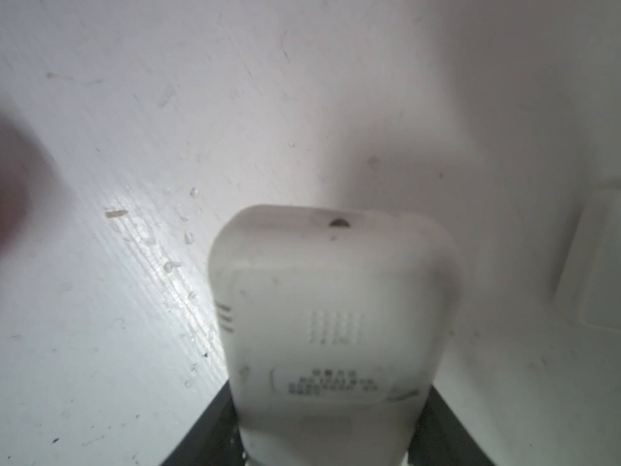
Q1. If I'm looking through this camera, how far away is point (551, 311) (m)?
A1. About 0.119 m

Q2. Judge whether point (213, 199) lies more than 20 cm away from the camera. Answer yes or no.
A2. No

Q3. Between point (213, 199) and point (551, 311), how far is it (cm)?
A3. About 16.3 cm

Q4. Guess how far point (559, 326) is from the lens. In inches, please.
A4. About 4.7 in

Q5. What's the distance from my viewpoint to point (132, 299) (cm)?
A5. About 11.8 cm

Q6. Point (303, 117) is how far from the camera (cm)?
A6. About 10.4 cm

